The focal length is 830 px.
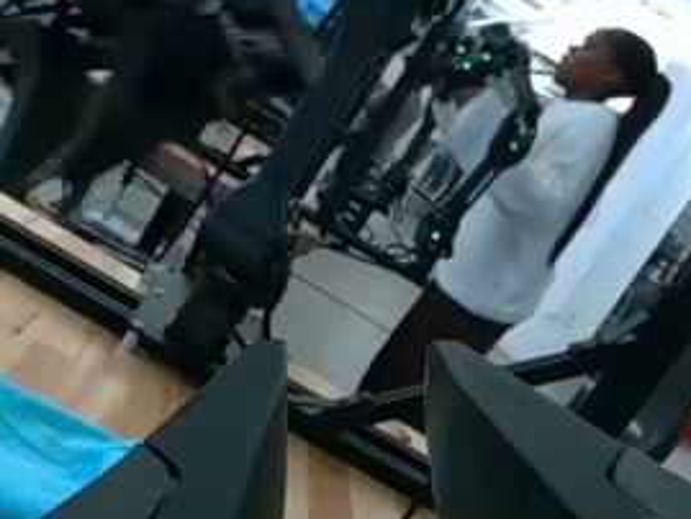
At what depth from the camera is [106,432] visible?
0.567 metres

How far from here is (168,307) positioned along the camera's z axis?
0.798m

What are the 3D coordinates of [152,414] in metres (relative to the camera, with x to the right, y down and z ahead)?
(-0.155, 0.124, 0.660)

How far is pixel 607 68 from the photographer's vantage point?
2.226 m

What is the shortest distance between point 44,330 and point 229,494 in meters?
0.665

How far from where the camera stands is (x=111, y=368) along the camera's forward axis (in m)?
0.695

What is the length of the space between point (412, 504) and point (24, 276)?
42.0 cm

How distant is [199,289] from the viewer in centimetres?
77.6

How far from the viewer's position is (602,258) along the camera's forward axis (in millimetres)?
4089

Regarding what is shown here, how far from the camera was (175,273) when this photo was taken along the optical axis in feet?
2.814

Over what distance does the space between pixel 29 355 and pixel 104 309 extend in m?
0.134

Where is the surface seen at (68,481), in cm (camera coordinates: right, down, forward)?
(-16.1, 12.8, 47.4)

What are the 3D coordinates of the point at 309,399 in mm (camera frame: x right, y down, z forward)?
(-36, 136, 814)

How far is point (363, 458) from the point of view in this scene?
801mm

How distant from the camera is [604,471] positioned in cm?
7.0
